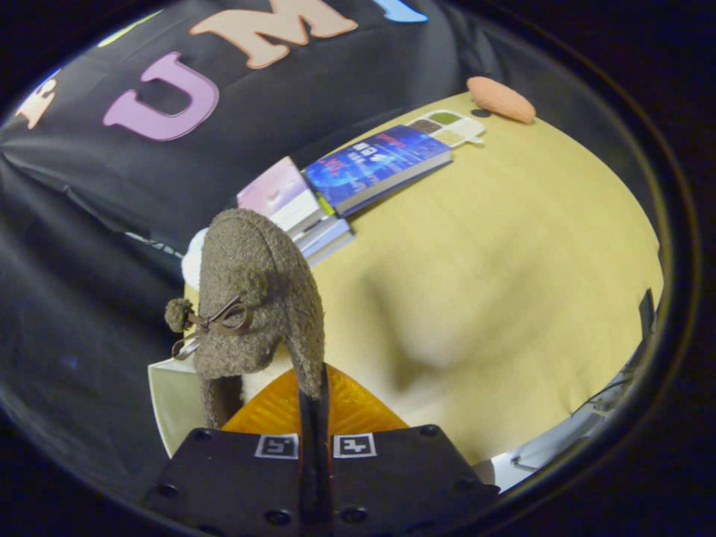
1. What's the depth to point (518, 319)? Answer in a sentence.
Point (518, 319) is at a depth of 282 mm.
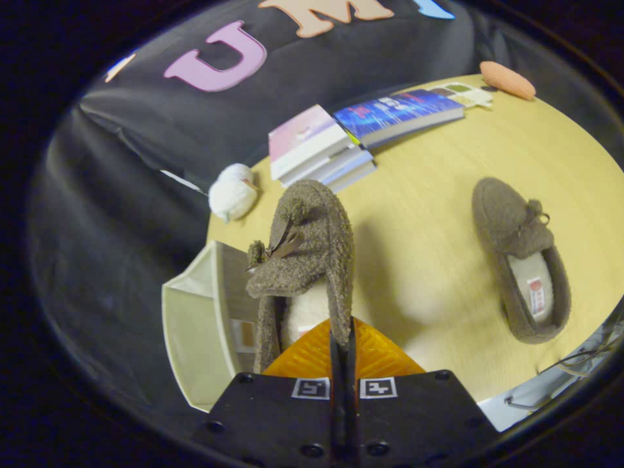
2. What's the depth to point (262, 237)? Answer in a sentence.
Point (262, 237) is at a depth of 491 mm.
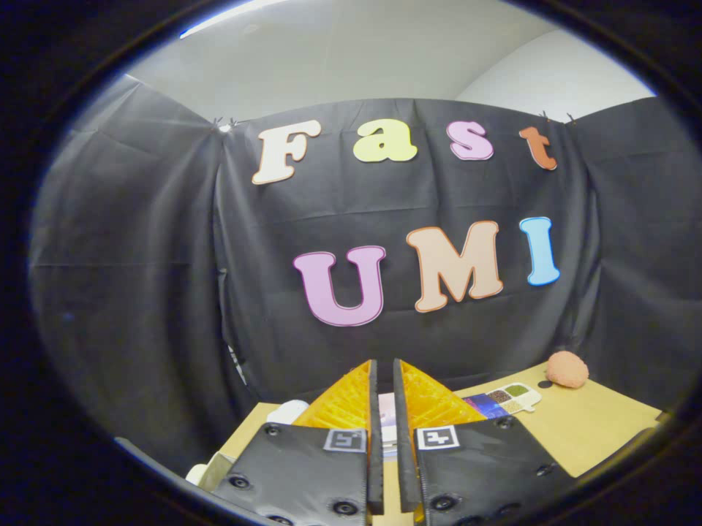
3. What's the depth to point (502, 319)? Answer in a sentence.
Point (502, 319) is at a depth of 781 mm.
